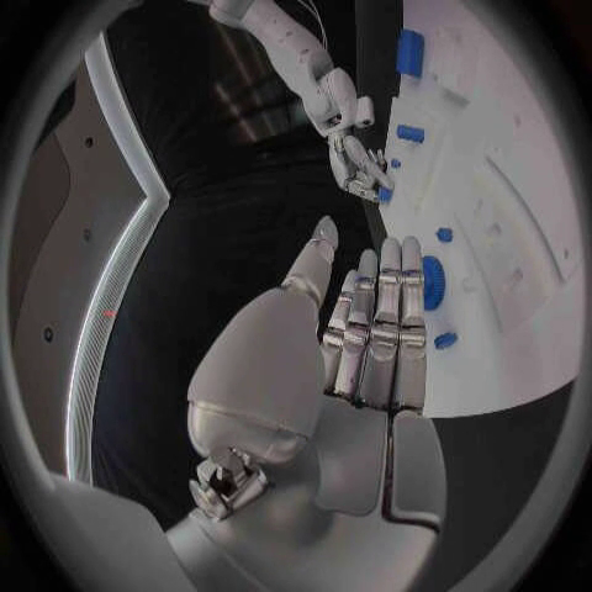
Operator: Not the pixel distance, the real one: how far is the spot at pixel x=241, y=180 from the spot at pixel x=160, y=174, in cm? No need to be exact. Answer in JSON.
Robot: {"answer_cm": 75}
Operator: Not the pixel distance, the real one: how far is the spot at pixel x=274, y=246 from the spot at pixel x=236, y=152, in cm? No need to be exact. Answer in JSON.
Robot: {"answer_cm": 72}
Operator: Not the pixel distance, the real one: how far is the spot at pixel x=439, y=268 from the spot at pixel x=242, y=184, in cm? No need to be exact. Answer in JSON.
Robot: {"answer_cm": 116}
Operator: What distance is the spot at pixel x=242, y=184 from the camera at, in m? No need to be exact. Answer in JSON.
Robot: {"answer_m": 1.00}
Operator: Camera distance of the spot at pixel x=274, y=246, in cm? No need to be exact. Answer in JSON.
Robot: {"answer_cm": 75}
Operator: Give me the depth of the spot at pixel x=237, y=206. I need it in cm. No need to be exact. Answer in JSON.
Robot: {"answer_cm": 91}
